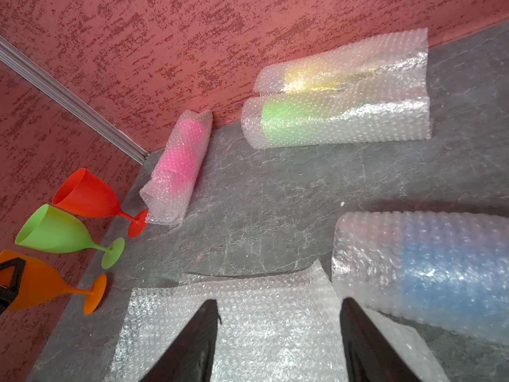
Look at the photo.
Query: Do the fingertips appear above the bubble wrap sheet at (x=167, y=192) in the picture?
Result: No.
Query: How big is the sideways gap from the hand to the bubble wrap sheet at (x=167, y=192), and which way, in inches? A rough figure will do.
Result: 9 in to the left, more or less.
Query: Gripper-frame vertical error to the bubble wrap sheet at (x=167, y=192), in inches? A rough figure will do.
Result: It's 5 in down.
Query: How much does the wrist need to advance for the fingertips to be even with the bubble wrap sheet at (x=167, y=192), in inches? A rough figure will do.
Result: 13 in or so.
